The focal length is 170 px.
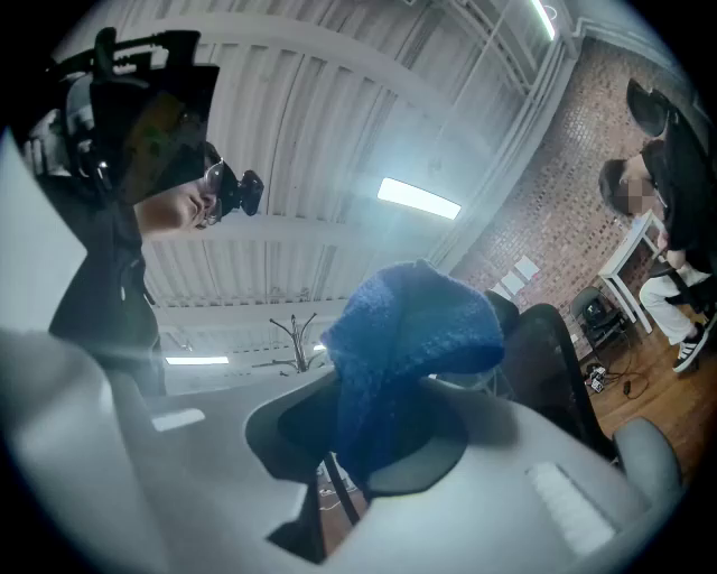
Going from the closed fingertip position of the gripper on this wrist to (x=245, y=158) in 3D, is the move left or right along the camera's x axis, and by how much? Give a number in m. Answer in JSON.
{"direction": "left", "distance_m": 1.046}

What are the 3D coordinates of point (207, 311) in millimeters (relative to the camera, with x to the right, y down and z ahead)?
(-2447, 428, 2170)

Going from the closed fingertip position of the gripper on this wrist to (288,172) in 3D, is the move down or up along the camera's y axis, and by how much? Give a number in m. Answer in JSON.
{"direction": "up", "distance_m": 1.167}

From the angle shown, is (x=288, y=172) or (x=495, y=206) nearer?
(x=288, y=172)

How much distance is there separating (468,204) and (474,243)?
2.183ft

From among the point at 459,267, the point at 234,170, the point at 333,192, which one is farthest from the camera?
the point at 459,267

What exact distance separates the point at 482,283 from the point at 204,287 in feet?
13.814

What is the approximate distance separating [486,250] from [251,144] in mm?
3232

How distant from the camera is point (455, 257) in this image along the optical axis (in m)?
2.748

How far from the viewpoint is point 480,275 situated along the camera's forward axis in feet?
7.745

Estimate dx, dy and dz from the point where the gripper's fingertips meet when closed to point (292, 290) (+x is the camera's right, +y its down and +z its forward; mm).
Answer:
(-1109, 54, 2608)

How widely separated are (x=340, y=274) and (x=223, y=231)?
181.6 cm

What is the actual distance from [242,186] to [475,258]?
300.9 centimetres

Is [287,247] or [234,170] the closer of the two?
[234,170]

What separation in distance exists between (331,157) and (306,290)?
2.055 meters

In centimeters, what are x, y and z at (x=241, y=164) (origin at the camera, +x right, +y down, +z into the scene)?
(-110.5, -112.4, 118.9)

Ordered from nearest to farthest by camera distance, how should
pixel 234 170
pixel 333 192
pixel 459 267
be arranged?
pixel 234 170 → pixel 333 192 → pixel 459 267

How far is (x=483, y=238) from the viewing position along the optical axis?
2267 mm

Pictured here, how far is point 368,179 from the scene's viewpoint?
1.771m

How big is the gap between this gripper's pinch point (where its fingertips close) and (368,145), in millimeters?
2023

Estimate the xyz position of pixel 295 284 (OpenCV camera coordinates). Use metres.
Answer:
(-1.037, -0.005, 2.616)

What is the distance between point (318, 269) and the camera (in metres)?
2.571

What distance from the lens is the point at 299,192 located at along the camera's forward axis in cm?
162.1

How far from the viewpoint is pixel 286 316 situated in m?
2.721

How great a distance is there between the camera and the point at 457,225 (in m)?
2.329

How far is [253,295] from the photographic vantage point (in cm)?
244.8
